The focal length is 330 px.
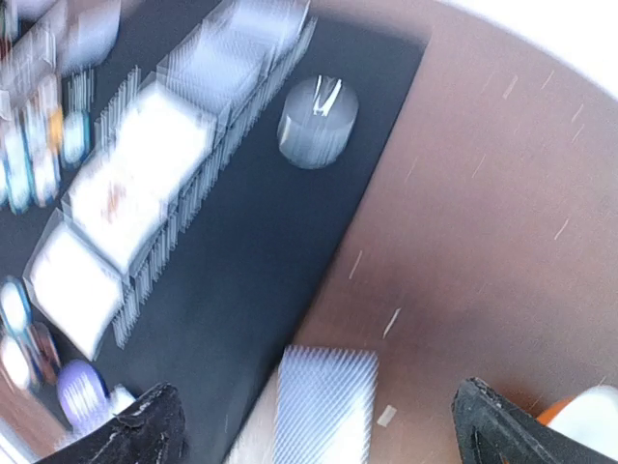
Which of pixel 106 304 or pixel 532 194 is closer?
pixel 106 304

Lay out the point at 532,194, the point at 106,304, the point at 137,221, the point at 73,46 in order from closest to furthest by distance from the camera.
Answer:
the point at 106,304 → the point at 137,221 → the point at 532,194 → the point at 73,46

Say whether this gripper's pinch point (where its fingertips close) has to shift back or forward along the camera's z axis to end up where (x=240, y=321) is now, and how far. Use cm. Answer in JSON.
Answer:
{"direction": "forward", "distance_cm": 12.7}

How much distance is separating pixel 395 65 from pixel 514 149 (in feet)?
0.493

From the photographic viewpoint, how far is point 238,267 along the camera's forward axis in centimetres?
23.4

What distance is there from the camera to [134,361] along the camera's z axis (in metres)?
0.205

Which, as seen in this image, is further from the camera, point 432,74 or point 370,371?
point 432,74

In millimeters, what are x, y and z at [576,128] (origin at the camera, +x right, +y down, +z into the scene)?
(335, -129, 309)

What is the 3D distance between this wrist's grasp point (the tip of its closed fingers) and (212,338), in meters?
0.143

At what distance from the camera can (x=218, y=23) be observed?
320 millimetres

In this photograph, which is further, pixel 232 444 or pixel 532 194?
pixel 532 194

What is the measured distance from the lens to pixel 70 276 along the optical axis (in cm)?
22.3

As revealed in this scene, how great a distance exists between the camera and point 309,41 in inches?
12.24

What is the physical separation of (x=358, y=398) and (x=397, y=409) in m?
0.035

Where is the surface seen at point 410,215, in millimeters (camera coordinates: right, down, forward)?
(79, -12, 258)

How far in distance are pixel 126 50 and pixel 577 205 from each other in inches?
21.38

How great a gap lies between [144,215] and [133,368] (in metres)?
0.122

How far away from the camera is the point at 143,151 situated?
26.4cm

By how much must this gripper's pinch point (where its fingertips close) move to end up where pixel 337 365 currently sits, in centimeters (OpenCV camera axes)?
(1.5, 3.9, 12.1)

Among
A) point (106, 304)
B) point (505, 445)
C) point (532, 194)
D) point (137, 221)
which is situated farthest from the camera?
point (532, 194)

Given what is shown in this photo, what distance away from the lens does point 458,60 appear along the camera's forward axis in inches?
12.88

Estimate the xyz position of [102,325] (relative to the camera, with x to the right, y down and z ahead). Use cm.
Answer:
(-16.5, 7.5, 21.3)

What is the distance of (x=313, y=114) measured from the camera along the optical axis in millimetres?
271

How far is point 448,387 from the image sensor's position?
8.41 inches

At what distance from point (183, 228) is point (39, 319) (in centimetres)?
16.4

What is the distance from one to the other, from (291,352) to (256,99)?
221 mm

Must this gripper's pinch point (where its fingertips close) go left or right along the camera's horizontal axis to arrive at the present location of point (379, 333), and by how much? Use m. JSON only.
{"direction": "right", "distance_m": 0.046}
